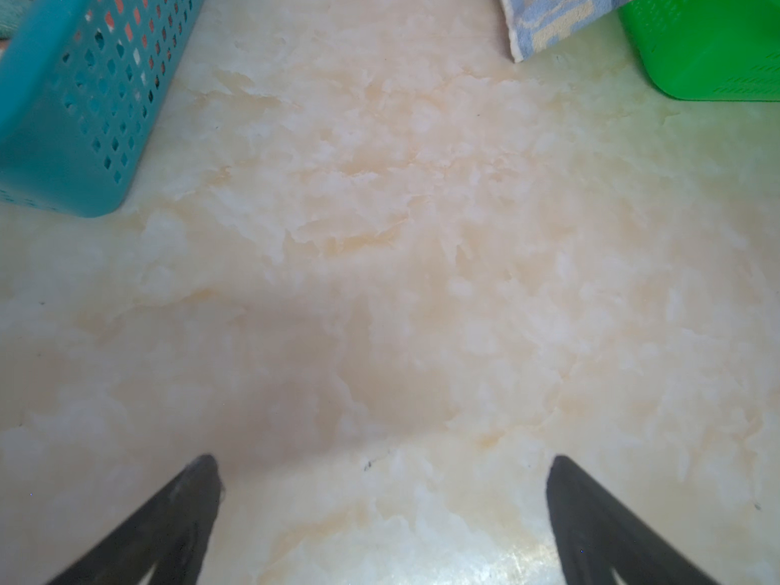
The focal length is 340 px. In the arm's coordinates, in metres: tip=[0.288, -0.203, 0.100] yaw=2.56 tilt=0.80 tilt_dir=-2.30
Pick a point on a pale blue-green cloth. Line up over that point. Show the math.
Pale blue-green cloth: at (548, 10)
Where the gripper would land: (351, 442)
Gap right in the picture ~ 0.144 m
Gap up in the picture ~ 0.290 m
Picture right, in the arm's axes = (cos(yaw), sin(yaw)) = (cos(2.56), sin(2.56)) = (-0.836, 0.549)
Picture up, in the arm's axes = (-sin(yaw), cos(yaw)) = (-0.549, -0.836)
Move = gap right * picture right + gap up * picture up = 0.144 * (-0.836, 0.549) + 0.290 * (-0.549, -0.836) = (-0.280, -0.163) m
New position = tip + move = (0.288, -0.203) + (-0.280, -0.163) = (0.008, -0.366) m
Distance to move = sqrt((-0.280)**2 + (-0.163)**2) = 0.324 m
Already lined up (within 0.02 m)? 0.324 >= 0.02, so no
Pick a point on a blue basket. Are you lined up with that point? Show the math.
Blue basket: at (35, 135)
Where the gripper would land: (351, 442)
Gap right in the picture ~ -0.123 m
Gap up in the picture ~ 0.106 m
Picture right, in the arm's axes = (cos(yaw), sin(yaw)) = (cos(2.56), sin(2.56)) = (-0.836, 0.549)
Picture up, in the arm's axes = (-sin(yaw), cos(yaw)) = (-0.549, -0.836)
Move = gap right * picture right + gap up * picture up = -0.123 * (-0.836, 0.549) + 0.106 * (-0.549, -0.836) = (0.045, -0.156) m
New position = tip + move = (0.288, -0.203) + (0.045, -0.156) = (0.333, -0.359) m
Distance to move = sqrt(0.045**2 + (-0.156)**2) = 0.162 m
Lined up (within 0.02 m)? 0.162 >= 0.02, so no
